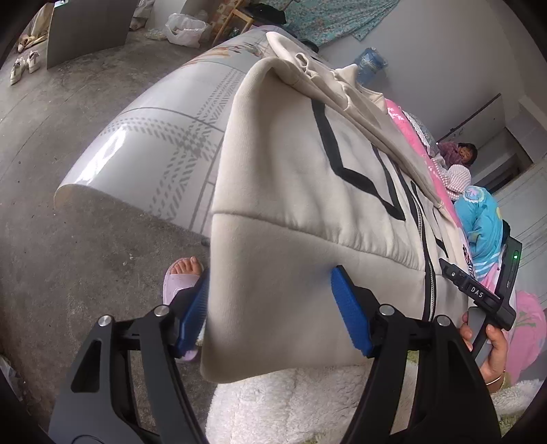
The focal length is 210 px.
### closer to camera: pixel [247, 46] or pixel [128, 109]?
Pixel [128, 109] is closest.

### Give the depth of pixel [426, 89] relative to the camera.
That's 1571 millimetres.

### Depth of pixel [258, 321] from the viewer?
87 millimetres from the camera.

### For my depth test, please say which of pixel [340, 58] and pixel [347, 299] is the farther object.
Pixel [340, 58].

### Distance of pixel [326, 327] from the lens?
It's roughly 108 millimetres from the lens.

